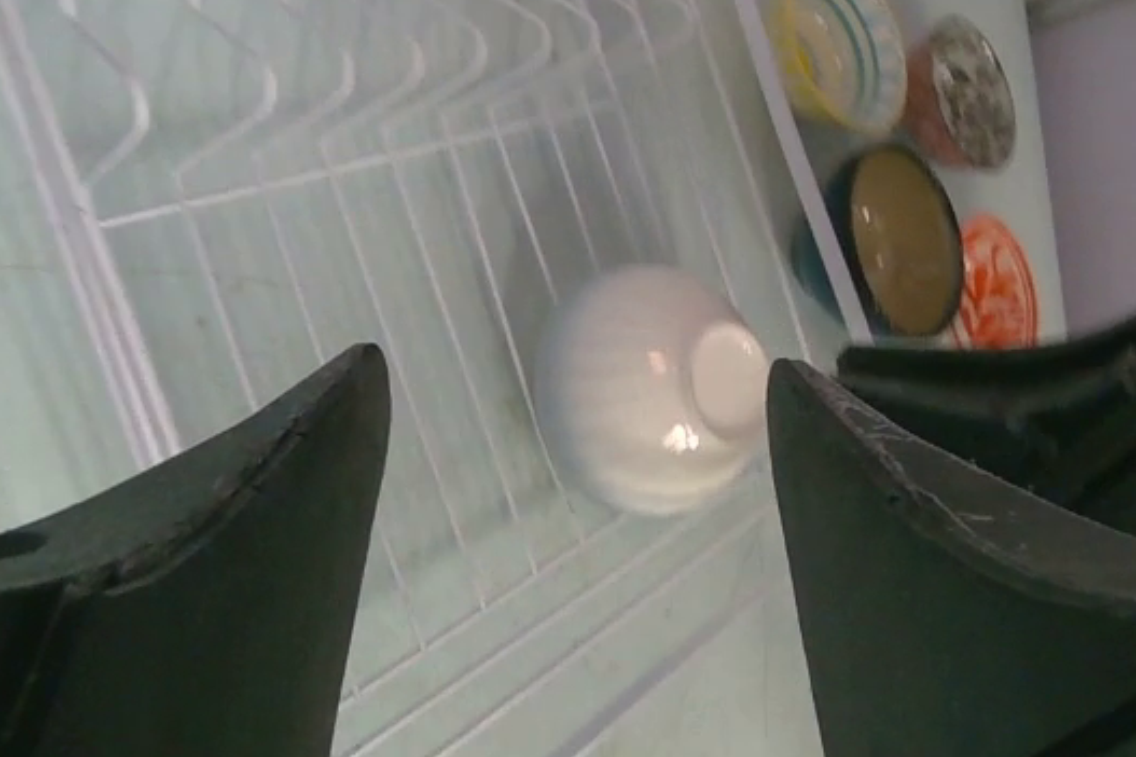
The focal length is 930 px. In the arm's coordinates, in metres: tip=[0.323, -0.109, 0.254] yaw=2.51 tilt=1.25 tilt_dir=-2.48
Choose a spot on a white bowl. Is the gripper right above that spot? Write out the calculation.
White bowl: pixel (652, 365)
Spot straight below the gripper: (154, 456)
Offset right in the image: about 0.172 m
Offset up in the image: about 0.039 m
Image right, in the arm's axes = (cos(yaw), sin(yaw)) = (cos(2.51), sin(2.51)) = (-0.807, 0.590)
Image up, in the arm's axes = (-sin(yaw), cos(yaw)) = (-0.590, -0.807)
Move = offset right * image right + offset up * image up = 0.172 * (-0.807, 0.590) + 0.039 * (-0.590, -0.807) = (-0.162, 0.070) m
New position = tip + move = (0.323, -0.109) + (-0.162, 0.070) = (0.161, -0.039) m
Distance to move = sqrt((-0.162)^2 + 0.070^2) = 0.176 m
Lined up (within 0.02 m)? 0.176 >= 0.02, so no
